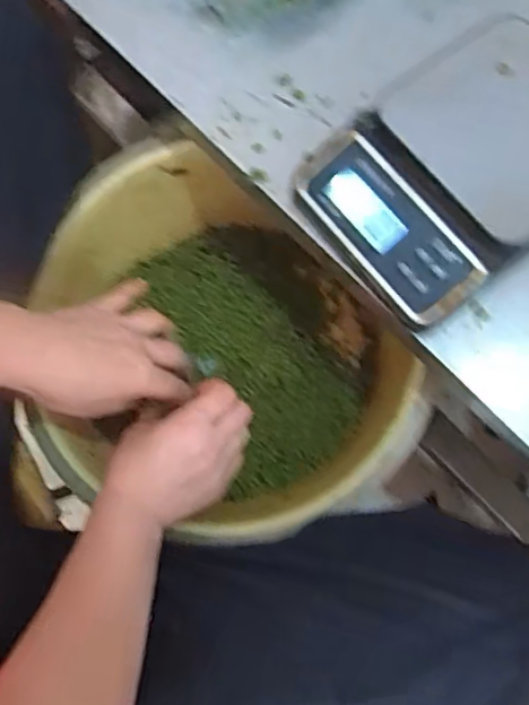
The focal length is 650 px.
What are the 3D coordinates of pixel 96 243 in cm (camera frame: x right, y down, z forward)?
(-16.0, -10.4, 63.1)

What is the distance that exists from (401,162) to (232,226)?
0.915 ft

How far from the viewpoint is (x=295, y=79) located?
20.54 inches

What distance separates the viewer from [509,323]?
0.468m

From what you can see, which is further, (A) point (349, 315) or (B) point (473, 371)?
(A) point (349, 315)

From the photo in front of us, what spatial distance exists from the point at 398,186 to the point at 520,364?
154 mm

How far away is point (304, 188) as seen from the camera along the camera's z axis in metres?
0.488

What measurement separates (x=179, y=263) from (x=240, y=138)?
20.4 cm

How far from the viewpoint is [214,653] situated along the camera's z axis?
0.400 meters

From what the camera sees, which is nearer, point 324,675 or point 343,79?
point 324,675

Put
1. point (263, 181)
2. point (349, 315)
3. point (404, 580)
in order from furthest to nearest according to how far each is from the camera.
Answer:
point (349, 315)
point (263, 181)
point (404, 580)

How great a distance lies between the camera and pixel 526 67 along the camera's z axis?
48.1 cm

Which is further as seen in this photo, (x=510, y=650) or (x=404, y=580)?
(x=404, y=580)

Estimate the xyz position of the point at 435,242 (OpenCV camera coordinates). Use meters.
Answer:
(0.120, -0.076, 0.455)

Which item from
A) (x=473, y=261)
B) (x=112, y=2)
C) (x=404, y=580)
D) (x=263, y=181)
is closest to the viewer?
(x=404, y=580)

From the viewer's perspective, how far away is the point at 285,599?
41.0 cm

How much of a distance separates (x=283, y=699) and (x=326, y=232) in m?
0.316

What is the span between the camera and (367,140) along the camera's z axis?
480 millimetres

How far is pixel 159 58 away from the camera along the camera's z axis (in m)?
0.537

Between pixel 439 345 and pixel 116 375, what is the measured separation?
0.754ft

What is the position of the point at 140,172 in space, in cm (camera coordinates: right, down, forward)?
(-11.3, -16.5, 60.8)

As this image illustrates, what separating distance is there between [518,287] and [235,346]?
278 mm

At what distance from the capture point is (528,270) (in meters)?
0.477
